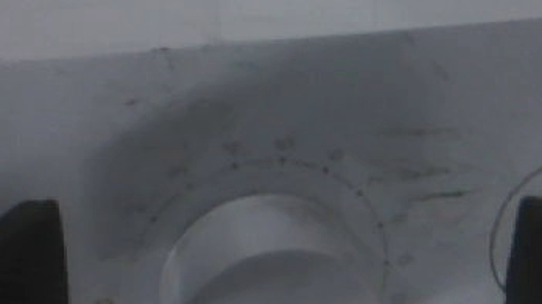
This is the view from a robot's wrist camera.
Give me the in-plane correction for aiming the gripper at the white dial located at (274, 293). Round it.
Left 0 cm, then down 1 cm.
